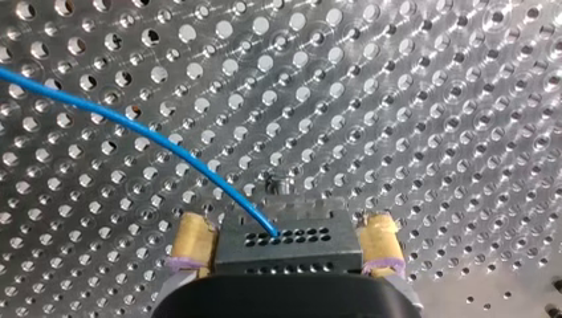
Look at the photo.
**What's the camera depth reading for the surface at (142,96) (inches)?**
9.0 inches

**Between the surface at (175,224) and the surface at (276,85), which is nearer the lens?**
the surface at (276,85)

**distance the surface at (501,159) and the surface at (382,51)
(Unit: inches)**
4.4 inches

**Distance of the surface at (382,51) from the lens (inches)?**
8.9 inches

